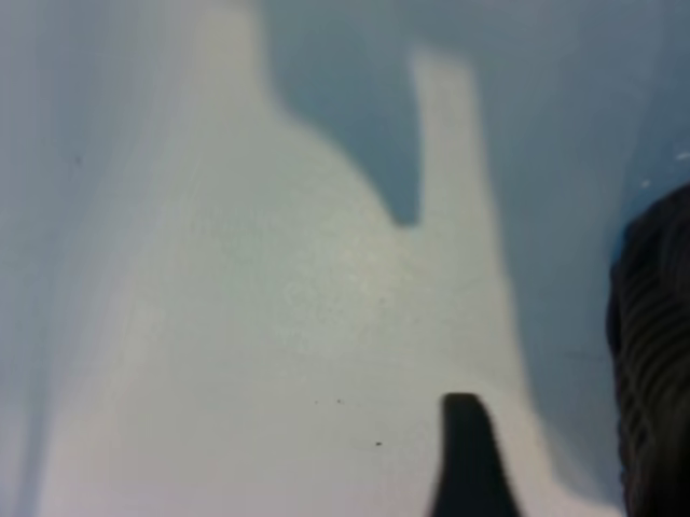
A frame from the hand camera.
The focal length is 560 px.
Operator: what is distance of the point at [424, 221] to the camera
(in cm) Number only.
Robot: 15.4
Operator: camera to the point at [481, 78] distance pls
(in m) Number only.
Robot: 0.134
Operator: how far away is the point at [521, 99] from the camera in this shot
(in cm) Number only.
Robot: 13.9
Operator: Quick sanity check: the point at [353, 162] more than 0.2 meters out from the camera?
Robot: No.
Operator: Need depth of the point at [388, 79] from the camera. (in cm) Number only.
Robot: 13.3
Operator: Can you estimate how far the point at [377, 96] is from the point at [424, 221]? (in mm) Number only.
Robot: 38
